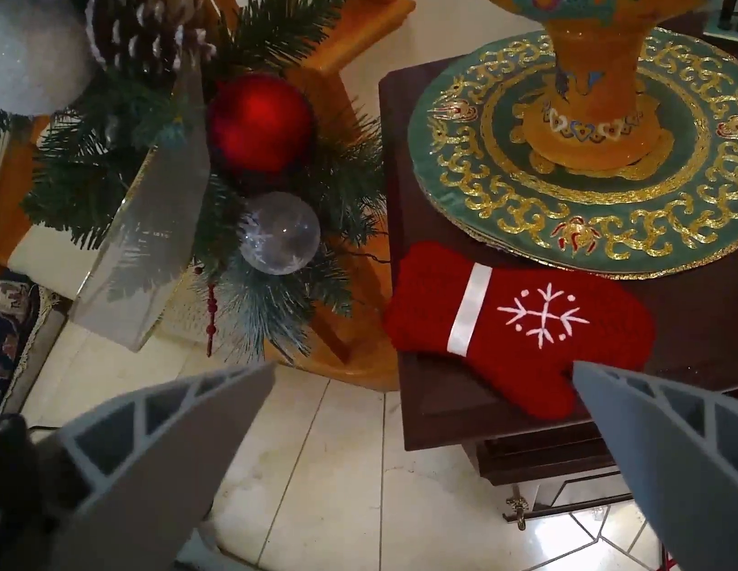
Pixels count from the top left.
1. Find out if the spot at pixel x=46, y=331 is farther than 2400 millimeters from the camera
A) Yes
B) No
B
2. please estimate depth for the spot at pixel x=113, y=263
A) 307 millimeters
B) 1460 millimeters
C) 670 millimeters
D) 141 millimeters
A
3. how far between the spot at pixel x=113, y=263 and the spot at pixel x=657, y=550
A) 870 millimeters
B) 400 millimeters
A
